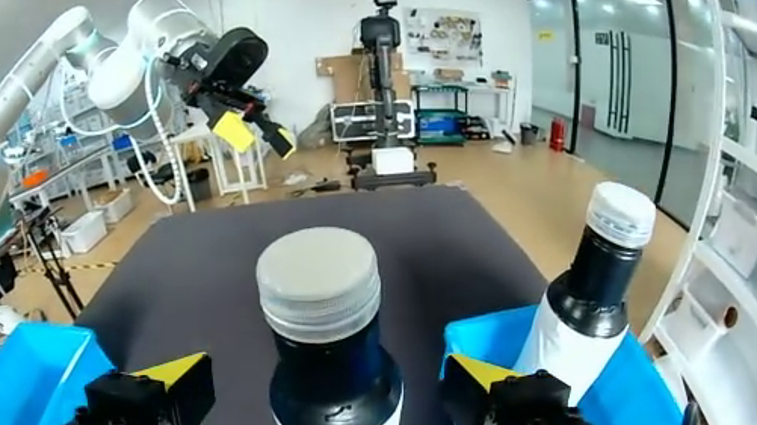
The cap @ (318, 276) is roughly 3.6cm across.
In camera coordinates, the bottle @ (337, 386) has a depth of 10.8cm.
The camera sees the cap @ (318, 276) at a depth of 9.3cm.
